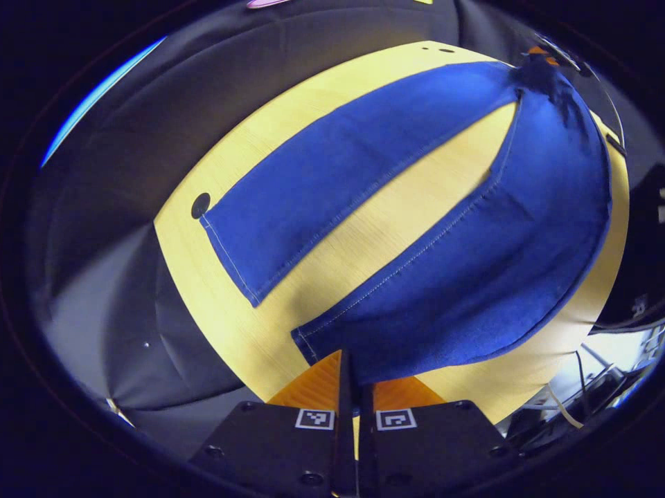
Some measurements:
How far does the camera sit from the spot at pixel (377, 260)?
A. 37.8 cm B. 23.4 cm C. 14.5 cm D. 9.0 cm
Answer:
B
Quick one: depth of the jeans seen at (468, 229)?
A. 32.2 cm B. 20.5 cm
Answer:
B
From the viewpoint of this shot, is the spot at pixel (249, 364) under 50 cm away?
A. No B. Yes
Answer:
B
